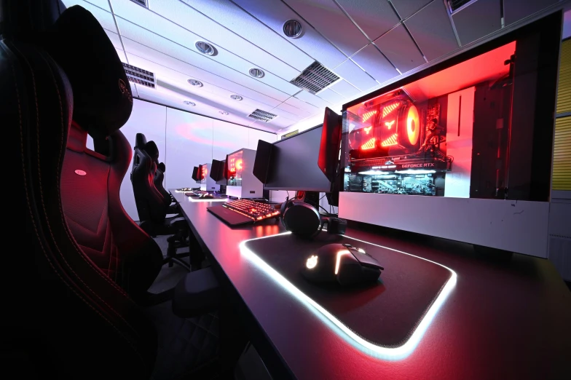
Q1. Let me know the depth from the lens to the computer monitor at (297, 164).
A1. roughly 0.871 m

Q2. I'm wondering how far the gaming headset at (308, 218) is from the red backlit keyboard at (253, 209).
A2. roughly 0.254 m

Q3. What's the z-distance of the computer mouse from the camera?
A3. roughly 0.329 m

